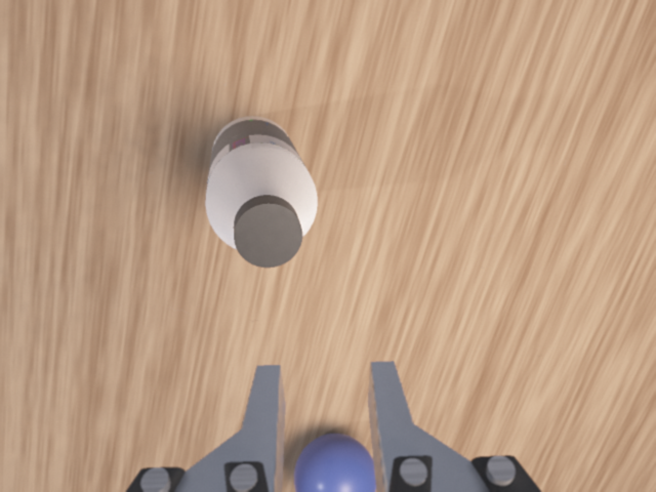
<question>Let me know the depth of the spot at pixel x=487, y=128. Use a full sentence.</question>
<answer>The picture puts the spot at pixel x=487, y=128 at a depth of 38.7 centimeters.</answer>
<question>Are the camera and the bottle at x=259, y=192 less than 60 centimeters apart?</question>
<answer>Yes.</answer>
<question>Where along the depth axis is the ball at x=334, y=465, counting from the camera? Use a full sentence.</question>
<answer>The distance from the camera to the ball at x=334, y=465 is 41.7 centimeters.</answer>
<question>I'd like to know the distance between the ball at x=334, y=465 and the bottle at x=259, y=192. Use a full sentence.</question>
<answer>The direct distance between the ball at x=334, y=465 and the bottle at x=259, y=192 works out to 27.0 centimeters.</answer>
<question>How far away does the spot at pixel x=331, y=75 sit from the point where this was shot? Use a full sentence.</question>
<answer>In camera coordinates, the spot at pixel x=331, y=75 has a depth of 35.3 centimeters.</answer>
